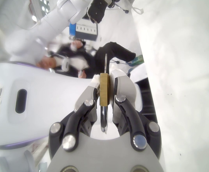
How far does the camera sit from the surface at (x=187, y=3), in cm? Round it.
19
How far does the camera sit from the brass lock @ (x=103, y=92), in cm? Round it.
9
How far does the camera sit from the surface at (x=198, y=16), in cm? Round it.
17
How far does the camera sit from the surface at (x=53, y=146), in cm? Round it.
6
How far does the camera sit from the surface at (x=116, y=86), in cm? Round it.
9
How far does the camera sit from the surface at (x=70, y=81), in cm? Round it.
38
